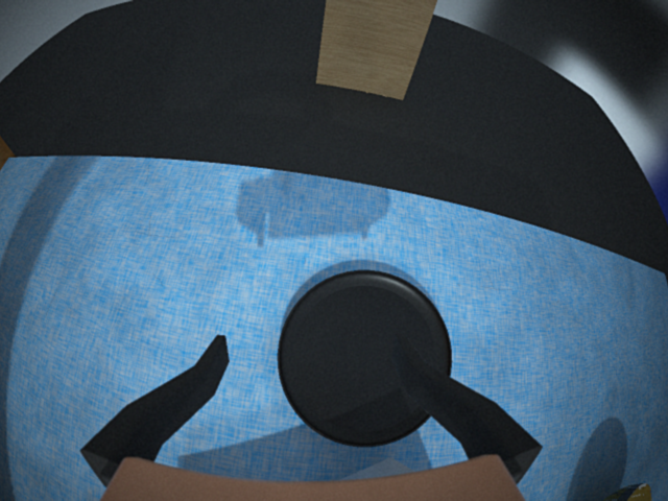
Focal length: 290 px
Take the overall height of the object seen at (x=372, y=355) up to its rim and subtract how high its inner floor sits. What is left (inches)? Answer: 0.3
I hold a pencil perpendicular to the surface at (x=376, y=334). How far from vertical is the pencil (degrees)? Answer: 0
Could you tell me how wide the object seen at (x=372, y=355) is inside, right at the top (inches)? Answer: 5.4
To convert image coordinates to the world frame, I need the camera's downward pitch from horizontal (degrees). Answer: 62
